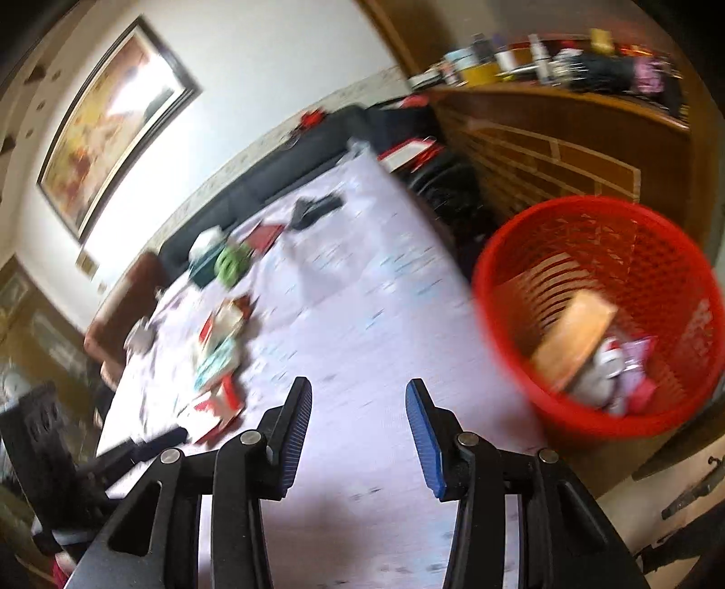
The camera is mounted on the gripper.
Which object, pixel [371, 395] or pixel [447, 91], has more distance to the camera? Answer: pixel [447, 91]
From the camera's viewpoint, is pixel [416, 484] closer in than pixel [322, 450]? Answer: Yes
Which sits closer to the camera, pixel [158, 291] or pixel [535, 513], in this frame? Answer: pixel [535, 513]
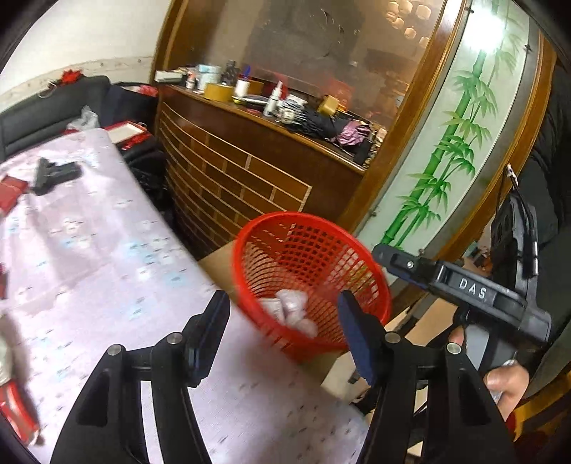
Which object, pixel [453, 217] or pixel [138, 132], has more distance to the camera? Answer: pixel [138, 132]
From the camera's viewpoint, is pixel [278, 56] closer in than pixel [338, 132]? Answer: No
